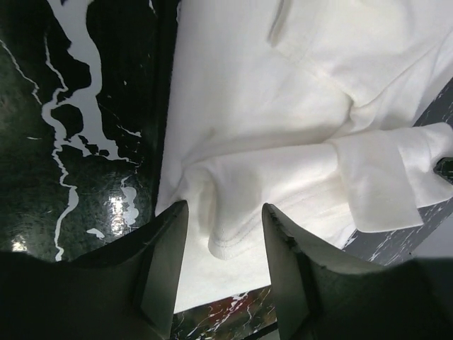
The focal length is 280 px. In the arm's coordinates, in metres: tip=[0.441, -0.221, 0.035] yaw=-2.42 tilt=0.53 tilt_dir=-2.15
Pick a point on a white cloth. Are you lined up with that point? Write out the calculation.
White cloth: pixel (296, 95)
Where the gripper would land: (224, 208)
Error right in the image ≈ 0.046 m
Error up in the image ≈ 0.050 m
Image right, in the arm's axes = (cos(yaw), sin(yaw)) = (cos(-2.42), sin(-2.42)) = (-0.751, -0.661)
Image up, in the arm's axes = (-sin(yaw), cos(yaw)) = (0.661, -0.751)
Move = error right · image right + error up · image up = 0.046 · (-0.751, -0.661) + 0.050 · (0.661, -0.751) = (-0.001, -0.068) m
Goal = tip + move = (0.441, -0.221) + (-0.001, -0.068) = (0.440, -0.289) m
Length of the move = √((-0.001)² + (-0.068)²) = 0.068 m
Lined up (within 0.02 m)? 0.068 ≥ 0.02, so no
